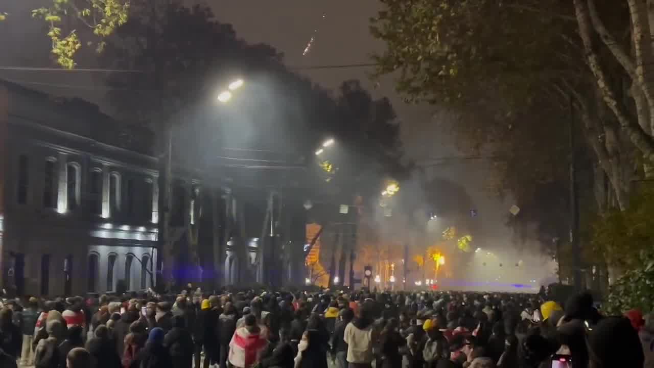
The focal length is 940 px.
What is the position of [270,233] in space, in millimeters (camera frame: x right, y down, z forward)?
(-4237, 3667, 69750)

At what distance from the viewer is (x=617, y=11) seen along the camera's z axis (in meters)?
24.9

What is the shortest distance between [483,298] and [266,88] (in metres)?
27.4

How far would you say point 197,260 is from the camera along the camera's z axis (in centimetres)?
5750

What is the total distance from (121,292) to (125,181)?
9.36 m

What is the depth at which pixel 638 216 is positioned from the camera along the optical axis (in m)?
18.6

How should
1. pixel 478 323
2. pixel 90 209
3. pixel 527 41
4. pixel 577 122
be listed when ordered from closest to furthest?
pixel 478 323
pixel 527 41
pixel 577 122
pixel 90 209

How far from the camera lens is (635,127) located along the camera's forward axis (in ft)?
54.7

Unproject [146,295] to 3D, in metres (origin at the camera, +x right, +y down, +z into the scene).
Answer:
(-5.83, 3.59, 30.28)

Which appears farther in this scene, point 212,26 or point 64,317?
point 212,26

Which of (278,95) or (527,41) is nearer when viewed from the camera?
(527,41)

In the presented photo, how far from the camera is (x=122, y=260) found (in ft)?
163

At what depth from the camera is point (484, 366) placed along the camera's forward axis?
1034cm

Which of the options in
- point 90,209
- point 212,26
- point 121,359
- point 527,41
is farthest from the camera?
point 212,26

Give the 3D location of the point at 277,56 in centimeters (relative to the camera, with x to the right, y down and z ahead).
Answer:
(-329, -842, 6194)

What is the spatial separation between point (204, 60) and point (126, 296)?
30.2m

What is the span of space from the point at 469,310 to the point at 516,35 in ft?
22.8

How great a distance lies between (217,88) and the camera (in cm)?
5497

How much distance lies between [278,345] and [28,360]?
36.8 ft

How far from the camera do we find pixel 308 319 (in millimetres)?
17484

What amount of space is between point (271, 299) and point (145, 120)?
105ft

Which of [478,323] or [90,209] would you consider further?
[90,209]

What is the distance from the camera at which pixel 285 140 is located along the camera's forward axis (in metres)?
65.4
